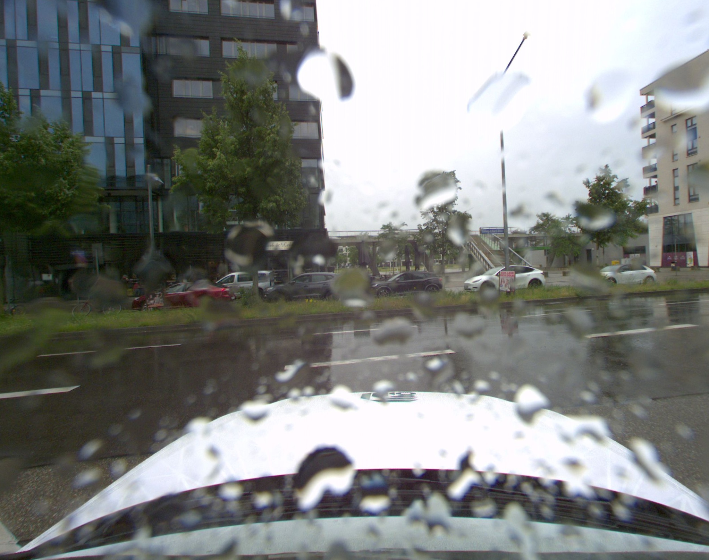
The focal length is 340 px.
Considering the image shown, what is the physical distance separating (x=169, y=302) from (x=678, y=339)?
1866cm

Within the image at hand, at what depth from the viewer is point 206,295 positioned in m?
17.2

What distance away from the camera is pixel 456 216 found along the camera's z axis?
1452cm

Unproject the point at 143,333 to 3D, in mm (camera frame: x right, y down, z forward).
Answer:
(-6635, 1652, 11464)

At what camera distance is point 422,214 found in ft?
53.6

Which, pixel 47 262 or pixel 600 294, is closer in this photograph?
pixel 600 294

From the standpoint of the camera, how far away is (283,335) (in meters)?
12.3

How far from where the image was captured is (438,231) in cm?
1577

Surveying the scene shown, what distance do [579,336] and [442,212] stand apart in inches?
406

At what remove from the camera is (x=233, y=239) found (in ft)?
92.3

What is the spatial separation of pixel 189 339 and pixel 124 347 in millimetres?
1910

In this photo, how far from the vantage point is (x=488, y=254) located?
127 feet

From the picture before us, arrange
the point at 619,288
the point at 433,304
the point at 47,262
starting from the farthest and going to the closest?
the point at 47,262
the point at 619,288
the point at 433,304

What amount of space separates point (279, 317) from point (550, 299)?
1080 centimetres

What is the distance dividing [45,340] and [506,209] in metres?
16.9

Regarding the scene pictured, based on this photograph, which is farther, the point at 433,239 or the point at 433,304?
the point at 433,239

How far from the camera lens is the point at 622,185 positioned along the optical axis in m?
15.4

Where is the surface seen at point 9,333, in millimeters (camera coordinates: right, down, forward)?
(-10763, 1612, 11725)

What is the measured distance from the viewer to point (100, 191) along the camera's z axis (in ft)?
58.3

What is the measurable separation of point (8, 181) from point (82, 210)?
273 centimetres

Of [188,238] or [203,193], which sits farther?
[188,238]

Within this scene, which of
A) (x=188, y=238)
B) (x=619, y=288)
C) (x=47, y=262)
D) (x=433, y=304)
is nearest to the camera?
(x=433, y=304)

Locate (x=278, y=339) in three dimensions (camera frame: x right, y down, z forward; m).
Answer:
(-2.54, 1.99, 11.98)
